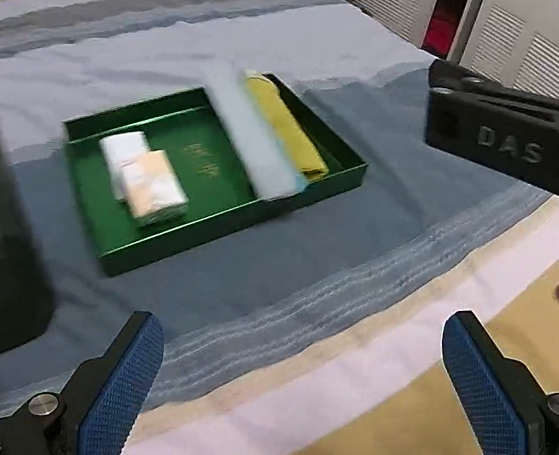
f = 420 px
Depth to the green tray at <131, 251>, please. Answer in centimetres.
36.6
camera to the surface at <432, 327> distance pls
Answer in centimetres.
38.8
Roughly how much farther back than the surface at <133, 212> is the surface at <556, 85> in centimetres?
88.4
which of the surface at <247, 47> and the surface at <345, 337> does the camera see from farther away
surface at <247, 47>
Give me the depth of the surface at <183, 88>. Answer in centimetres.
59.7
